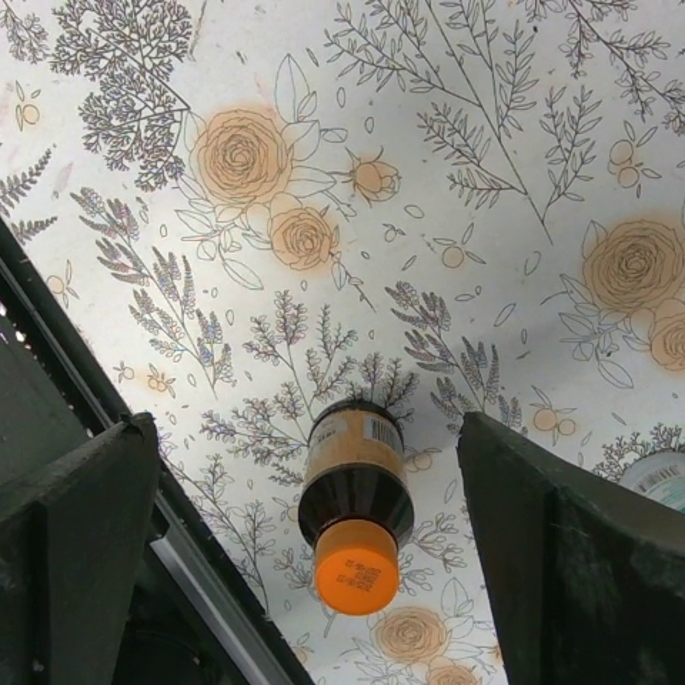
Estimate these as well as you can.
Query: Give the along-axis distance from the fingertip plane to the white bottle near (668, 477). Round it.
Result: 5 centimeters
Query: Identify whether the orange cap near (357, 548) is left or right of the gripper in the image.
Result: right
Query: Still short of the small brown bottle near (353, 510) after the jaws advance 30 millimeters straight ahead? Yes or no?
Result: no
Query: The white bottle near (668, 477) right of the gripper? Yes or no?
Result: yes
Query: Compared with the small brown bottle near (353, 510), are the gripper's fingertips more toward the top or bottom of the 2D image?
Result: top
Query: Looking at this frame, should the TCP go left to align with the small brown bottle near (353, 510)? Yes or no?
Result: no
